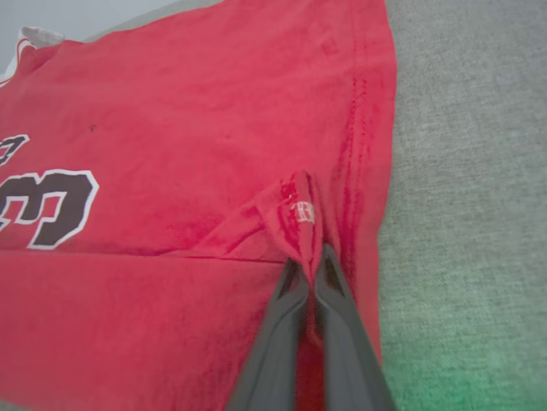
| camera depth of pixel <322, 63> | 5.5 inches |
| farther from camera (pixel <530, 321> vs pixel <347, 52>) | pixel <347, 52> |
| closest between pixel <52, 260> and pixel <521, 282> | pixel <521, 282> |
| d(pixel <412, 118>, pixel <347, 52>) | 2.0 inches |
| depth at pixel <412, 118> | 4.6 inches |
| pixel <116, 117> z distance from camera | 6.7 inches |
